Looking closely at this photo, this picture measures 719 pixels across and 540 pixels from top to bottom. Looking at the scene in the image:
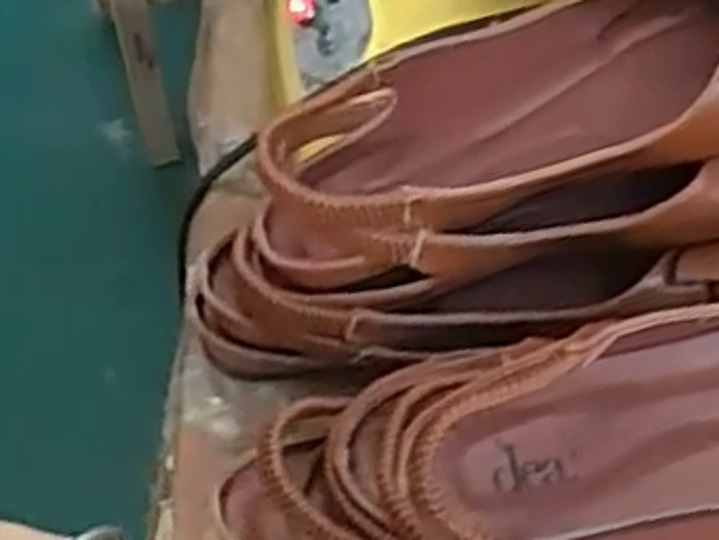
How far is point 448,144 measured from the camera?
0.483 m

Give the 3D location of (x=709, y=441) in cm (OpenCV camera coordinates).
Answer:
(11.1, 5.5, 37.5)

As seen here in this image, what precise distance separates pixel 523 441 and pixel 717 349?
69mm

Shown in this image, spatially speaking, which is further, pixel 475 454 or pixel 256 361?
pixel 256 361

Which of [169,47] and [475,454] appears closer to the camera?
[475,454]

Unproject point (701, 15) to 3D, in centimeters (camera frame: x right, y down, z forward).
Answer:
(12.9, -9.5, 45.6)

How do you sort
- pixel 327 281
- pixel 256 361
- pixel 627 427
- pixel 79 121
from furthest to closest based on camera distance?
pixel 79 121 → pixel 256 361 → pixel 327 281 → pixel 627 427

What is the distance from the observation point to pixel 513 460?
0.391m

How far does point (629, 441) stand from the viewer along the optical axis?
38.4cm

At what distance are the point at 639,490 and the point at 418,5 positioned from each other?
25.7 cm

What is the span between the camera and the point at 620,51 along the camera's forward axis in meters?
0.467

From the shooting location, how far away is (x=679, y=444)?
0.378m

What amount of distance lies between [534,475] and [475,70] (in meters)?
0.163

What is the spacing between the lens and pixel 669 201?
0.429 meters

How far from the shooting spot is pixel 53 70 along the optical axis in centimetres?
167.9

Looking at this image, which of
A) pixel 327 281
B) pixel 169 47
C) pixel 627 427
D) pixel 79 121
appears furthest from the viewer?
pixel 79 121

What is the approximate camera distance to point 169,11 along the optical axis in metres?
1.404

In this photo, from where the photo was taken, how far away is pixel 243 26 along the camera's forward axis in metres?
0.649

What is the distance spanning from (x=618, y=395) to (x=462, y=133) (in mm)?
139

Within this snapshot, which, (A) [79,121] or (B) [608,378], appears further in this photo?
(A) [79,121]

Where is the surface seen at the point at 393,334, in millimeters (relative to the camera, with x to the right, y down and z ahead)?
(13, 25, 455)

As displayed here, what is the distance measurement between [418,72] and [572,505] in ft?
0.582

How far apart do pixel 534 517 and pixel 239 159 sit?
0.846 ft
